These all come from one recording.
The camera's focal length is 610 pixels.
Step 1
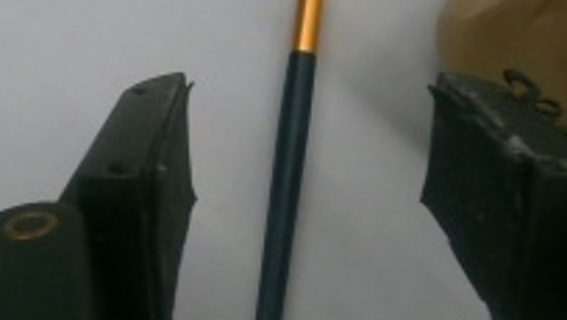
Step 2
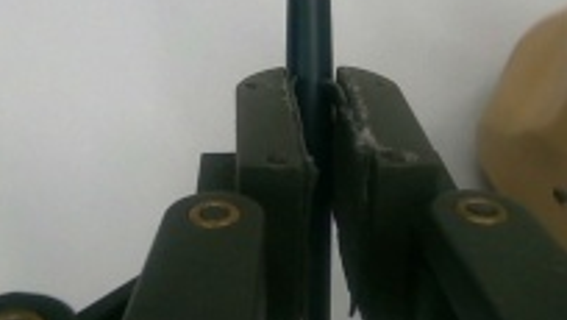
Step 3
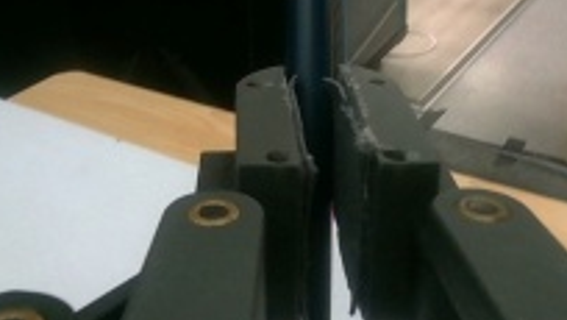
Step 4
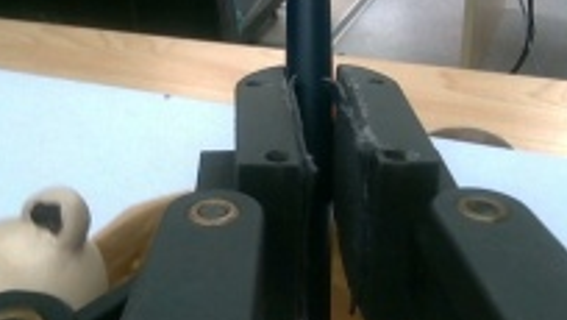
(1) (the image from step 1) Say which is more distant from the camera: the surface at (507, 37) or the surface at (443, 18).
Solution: It would be the surface at (443, 18).
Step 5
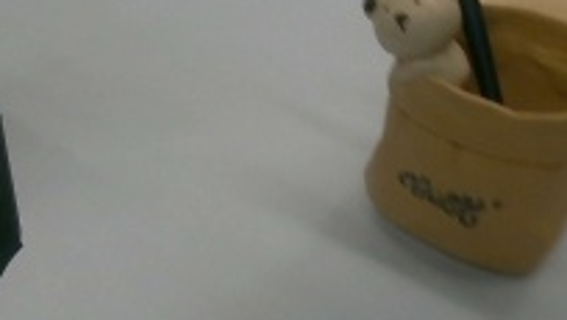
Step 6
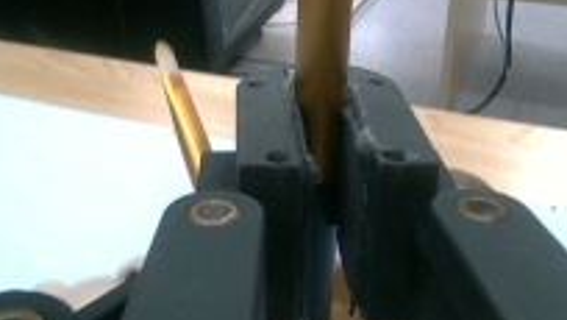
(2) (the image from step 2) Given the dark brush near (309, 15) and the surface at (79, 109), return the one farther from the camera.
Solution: My answer is the surface at (79, 109).
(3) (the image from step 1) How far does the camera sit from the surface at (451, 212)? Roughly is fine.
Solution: It's roughly 4 inches from the lens.
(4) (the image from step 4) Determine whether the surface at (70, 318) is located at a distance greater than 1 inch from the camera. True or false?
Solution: true
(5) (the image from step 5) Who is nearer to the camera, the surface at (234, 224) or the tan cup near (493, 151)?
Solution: The tan cup near (493, 151) is closer to the camera.
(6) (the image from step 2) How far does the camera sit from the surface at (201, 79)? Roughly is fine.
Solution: I'd estimate 7 inches.
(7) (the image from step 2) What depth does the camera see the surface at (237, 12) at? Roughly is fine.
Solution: The depth is 7 inches.
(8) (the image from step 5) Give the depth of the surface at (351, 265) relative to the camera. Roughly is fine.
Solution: It's roughly 9 inches from the lens.
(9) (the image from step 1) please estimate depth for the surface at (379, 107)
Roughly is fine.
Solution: Roughly 6 inches.
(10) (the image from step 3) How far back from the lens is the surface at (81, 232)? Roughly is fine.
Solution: Depth: 15 inches.
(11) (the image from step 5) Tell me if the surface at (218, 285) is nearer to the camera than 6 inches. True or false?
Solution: false
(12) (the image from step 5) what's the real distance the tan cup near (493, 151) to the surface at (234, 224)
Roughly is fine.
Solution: The distance is about 4 inches.
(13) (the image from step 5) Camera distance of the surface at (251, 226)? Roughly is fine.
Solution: About 10 inches from the camera.
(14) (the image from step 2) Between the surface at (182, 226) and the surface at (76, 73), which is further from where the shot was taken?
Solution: The surface at (76, 73) is deeper.
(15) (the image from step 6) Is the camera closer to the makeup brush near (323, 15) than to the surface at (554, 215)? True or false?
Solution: true
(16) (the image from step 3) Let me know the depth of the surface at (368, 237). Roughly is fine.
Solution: 3 inches or so.
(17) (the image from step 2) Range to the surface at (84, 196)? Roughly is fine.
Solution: I'd estimate 6 inches.
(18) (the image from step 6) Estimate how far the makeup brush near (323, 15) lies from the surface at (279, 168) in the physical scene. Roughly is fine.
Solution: They're about 1 inch apart.
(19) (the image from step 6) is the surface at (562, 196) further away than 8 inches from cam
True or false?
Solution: true
